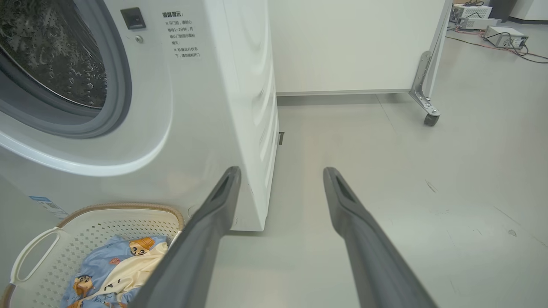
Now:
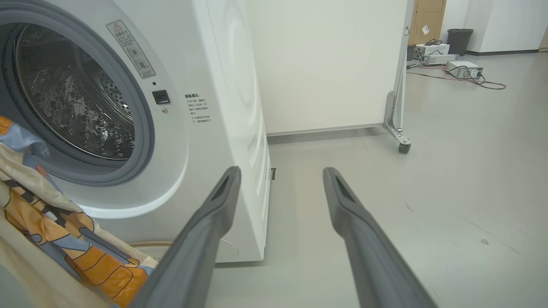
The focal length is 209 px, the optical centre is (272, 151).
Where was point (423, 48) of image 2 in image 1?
[460, 9]
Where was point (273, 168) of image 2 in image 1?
[281, 132]
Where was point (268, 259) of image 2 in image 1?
[269, 230]
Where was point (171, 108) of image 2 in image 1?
[147, 36]
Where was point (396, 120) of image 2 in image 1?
[425, 87]
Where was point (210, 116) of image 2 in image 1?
[199, 48]
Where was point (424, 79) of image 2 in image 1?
[459, 44]
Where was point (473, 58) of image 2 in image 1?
[516, 26]
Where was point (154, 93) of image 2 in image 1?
[123, 12]
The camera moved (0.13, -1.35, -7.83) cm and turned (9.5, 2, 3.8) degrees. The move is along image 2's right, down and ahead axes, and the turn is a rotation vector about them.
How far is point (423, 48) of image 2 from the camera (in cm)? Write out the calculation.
Match in image 1: (460, 9)
Lens distortion: too large to triangulate
Estimated depth ≈ 212.8 cm
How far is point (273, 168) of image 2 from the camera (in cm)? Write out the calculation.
Match in image 1: (281, 132)
Lens distortion: small
With the camera's turn undone = (281, 132) rotated by (-9.5, -2, -3.8) degrees = (274, 166)
Shift in y = 166 - 168 = -2 px, too small to triangulate
Estimated depth ≈ 85.6 cm
